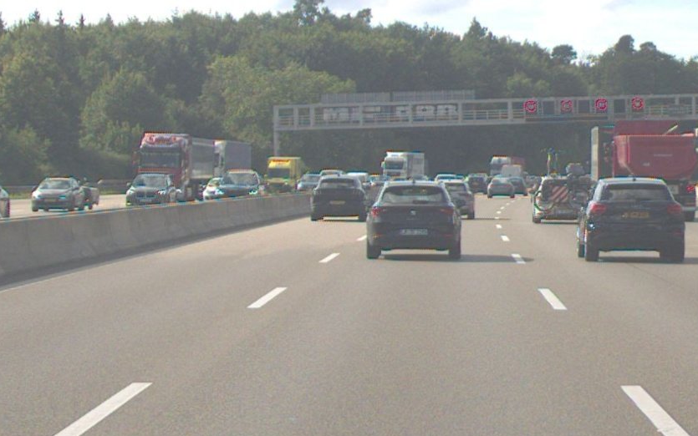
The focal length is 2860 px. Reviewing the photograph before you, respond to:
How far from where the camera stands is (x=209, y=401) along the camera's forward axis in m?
19.1

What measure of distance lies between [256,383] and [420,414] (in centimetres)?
285

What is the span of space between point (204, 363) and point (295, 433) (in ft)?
20.7

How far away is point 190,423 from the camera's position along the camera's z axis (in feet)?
57.7

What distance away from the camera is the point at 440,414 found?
18.1m

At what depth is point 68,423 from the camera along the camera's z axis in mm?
17398

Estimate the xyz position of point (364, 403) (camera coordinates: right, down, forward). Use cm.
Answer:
(10, 122, 1896)

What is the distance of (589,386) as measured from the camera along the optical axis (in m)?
20.7

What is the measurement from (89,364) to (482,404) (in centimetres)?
477

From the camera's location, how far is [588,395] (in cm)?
1962

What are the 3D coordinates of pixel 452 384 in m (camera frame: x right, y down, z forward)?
(0.75, 1.21, 20.78)

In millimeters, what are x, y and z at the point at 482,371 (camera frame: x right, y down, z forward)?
(1035, 1181, 22157)

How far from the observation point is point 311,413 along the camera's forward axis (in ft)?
60.3

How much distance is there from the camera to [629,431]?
17.0 meters

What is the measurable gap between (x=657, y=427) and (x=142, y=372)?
5786 mm

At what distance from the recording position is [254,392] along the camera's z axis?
20.0 m
